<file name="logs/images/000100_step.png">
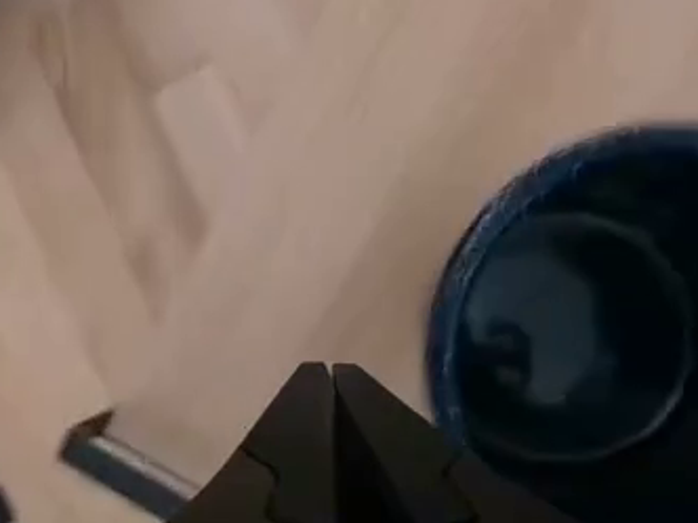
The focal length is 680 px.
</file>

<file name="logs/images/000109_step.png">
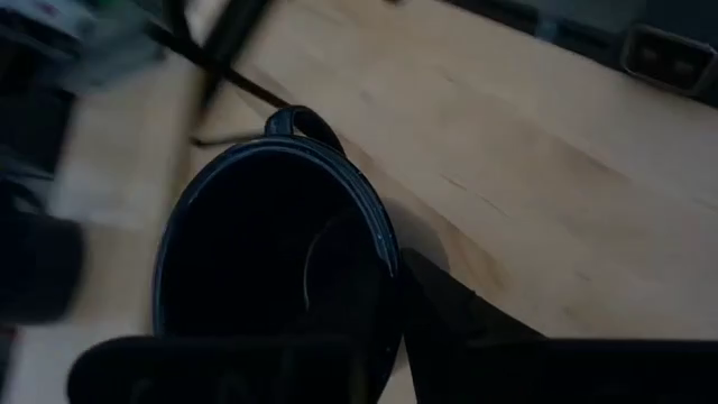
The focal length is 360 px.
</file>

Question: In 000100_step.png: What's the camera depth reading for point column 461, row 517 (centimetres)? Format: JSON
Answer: {"result_cm": 6.2}

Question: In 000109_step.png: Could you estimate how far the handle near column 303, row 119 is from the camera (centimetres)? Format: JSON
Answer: {"result_cm": 16.4}

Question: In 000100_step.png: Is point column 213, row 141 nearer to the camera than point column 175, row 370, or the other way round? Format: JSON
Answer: {"result": "point column 175, row 370"}

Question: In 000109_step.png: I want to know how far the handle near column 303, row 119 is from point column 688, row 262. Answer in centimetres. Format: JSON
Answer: {"result_cm": 22.7}

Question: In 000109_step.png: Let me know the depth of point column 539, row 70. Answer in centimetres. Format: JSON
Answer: {"result_cm": 27.0}

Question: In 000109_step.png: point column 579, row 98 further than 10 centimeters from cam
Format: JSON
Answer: {"result": true}

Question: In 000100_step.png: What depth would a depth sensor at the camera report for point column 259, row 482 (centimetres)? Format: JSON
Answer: {"result_cm": 6.6}

